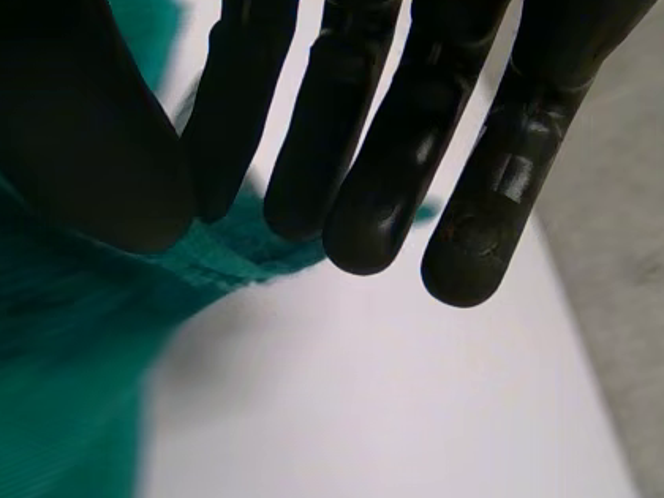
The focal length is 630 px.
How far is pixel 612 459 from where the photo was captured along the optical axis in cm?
54.6

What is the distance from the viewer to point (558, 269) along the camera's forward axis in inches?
23.68

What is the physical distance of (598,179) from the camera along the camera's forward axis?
0.585 metres

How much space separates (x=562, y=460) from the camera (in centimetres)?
46.9

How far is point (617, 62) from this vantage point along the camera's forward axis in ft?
1.895

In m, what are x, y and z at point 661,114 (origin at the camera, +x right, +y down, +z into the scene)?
(0.276, -0.112, 0.559)

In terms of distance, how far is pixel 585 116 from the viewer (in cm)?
59.1

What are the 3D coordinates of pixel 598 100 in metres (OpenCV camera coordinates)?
(0.235, -0.131, 0.586)

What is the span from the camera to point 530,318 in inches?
20.45

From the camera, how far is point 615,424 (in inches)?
22.55

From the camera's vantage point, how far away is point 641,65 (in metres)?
0.568

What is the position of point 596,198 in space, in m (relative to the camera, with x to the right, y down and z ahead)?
(0.236, -0.044, 0.586)
